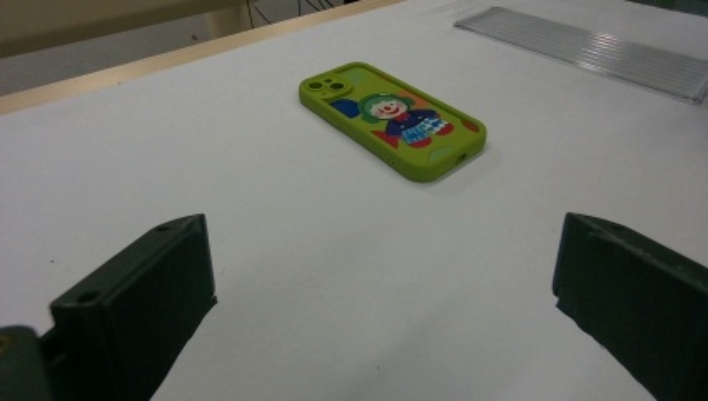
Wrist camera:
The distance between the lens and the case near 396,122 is 0.27 m.
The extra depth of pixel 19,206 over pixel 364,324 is 0.05 m.
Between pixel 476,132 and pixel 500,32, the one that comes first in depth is pixel 476,132.
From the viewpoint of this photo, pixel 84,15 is 1.19 m away.
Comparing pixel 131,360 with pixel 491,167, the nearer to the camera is pixel 131,360.
